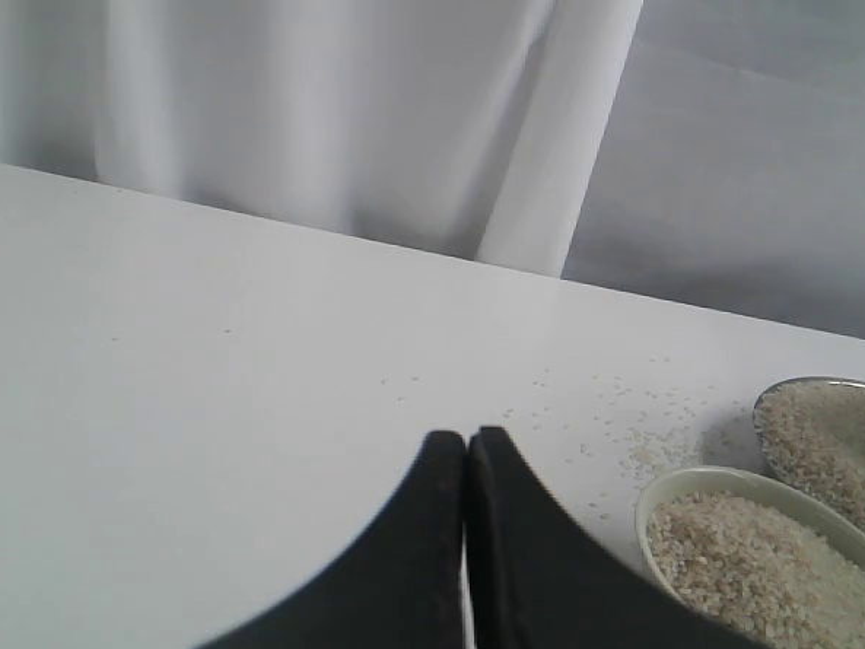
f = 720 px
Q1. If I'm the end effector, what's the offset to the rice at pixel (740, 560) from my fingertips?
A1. Go 133 mm right, 159 mm down and 184 mm forward.

